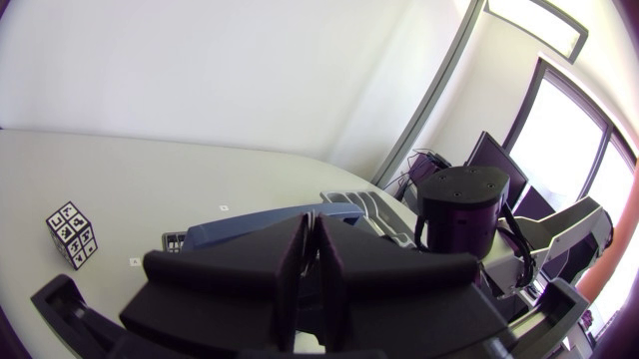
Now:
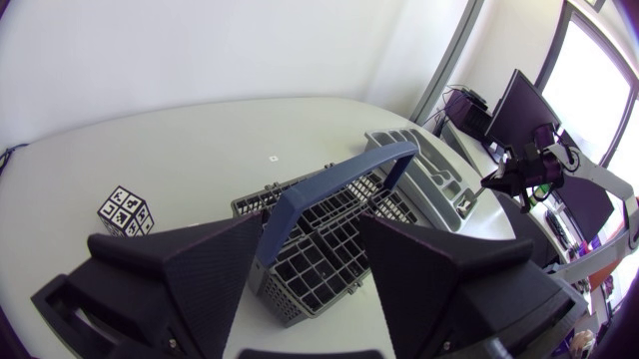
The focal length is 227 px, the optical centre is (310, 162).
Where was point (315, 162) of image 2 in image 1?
hidden
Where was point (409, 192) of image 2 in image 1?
hidden
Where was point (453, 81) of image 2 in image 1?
[419, 145]
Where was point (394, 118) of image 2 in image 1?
[355, 180]
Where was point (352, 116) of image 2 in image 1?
[312, 174]
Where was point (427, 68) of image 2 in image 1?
[395, 129]
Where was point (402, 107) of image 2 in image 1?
[365, 169]
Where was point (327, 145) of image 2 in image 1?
[281, 201]
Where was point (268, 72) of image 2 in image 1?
[233, 120]
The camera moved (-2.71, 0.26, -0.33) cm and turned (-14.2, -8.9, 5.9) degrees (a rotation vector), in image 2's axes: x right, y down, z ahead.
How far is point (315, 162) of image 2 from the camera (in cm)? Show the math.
Same point in image 1: hidden, so can't triangulate
Estimated depth ~ 52.4 cm
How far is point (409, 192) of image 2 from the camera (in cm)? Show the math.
Same point in image 1: hidden, so can't triangulate
Estimated depth ~ 51.3 cm
